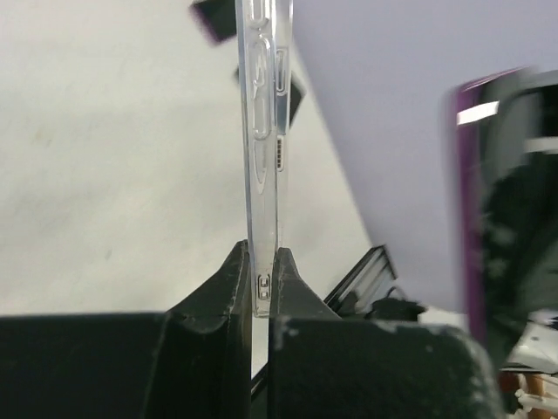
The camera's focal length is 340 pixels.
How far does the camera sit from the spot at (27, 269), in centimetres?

Approx. 28.9 cm.

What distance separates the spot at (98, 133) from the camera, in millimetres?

Approx. 366 mm.

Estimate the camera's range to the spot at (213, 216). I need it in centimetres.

Approx. 46.3 cm.

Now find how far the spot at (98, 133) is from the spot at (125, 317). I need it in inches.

Approx. 15.3 in.

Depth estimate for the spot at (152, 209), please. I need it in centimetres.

Approx. 39.5 cm.

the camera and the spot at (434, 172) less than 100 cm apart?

Yes.

